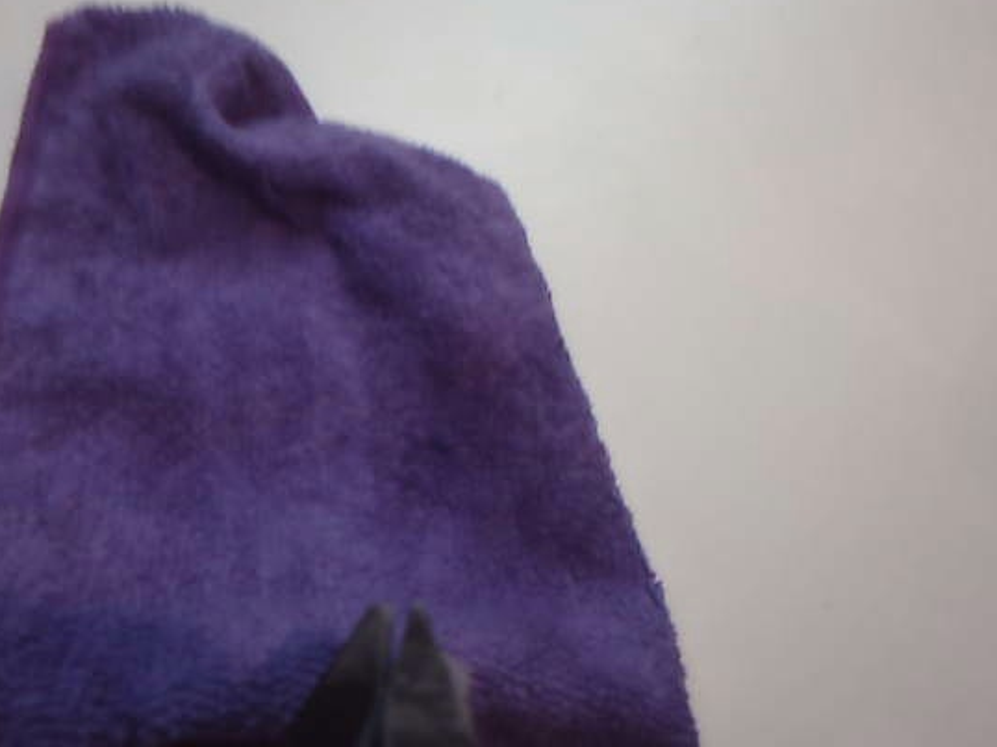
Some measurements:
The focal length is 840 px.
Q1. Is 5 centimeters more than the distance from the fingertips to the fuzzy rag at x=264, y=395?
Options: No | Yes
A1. No

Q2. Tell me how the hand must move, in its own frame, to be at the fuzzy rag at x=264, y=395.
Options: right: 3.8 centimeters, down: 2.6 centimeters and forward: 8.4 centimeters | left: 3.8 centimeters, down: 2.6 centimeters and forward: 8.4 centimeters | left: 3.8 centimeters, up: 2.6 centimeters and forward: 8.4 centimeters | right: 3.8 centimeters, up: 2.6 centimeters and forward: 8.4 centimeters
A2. left: 3.8 centimeters, down: 2.6 centimeters and forward: 8.4 centimeters

